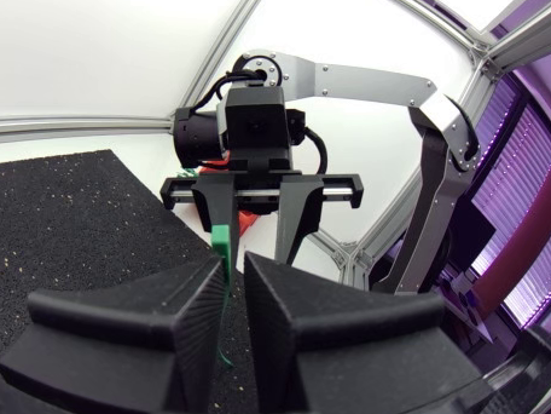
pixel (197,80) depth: 79 cm
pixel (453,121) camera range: 27 cm
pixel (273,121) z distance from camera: 19 cm
